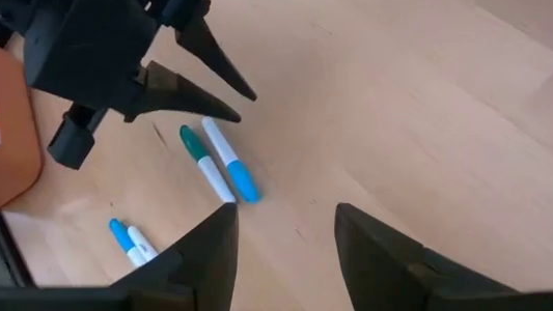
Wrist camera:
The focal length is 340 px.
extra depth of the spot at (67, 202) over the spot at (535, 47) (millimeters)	124
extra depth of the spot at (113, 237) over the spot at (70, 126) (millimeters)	128
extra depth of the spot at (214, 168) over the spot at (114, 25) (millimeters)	139
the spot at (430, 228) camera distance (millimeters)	228
